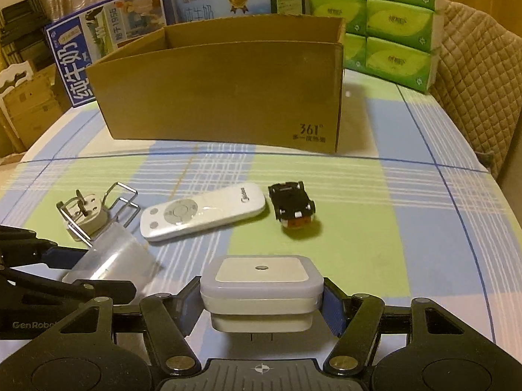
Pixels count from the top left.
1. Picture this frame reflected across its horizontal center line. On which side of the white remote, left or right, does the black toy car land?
right
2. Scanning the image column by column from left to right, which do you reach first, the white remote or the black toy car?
the white remote
